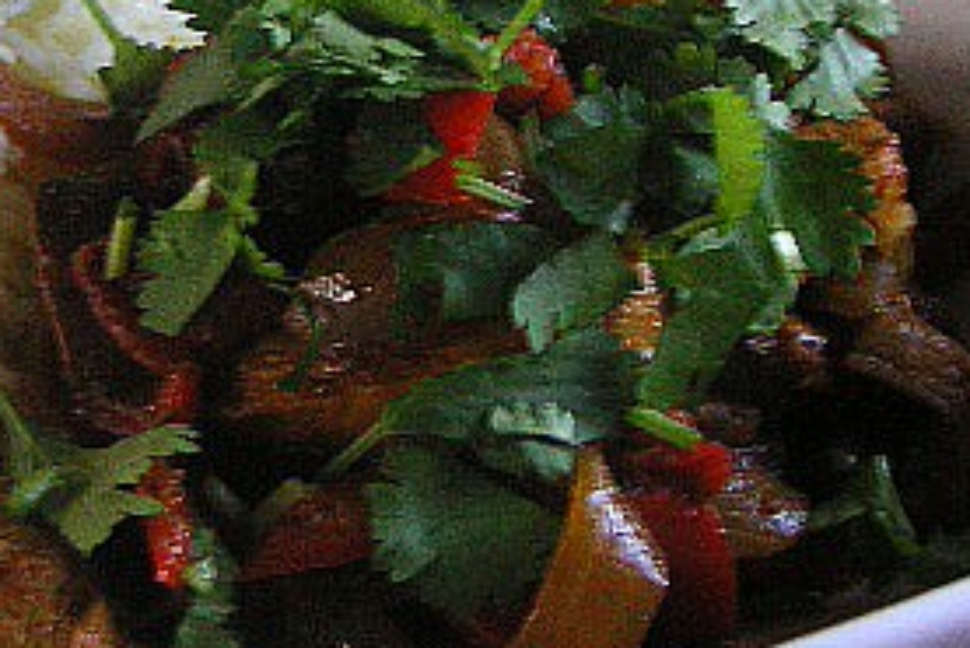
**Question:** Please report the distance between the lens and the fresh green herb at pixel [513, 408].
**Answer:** 430 mm.

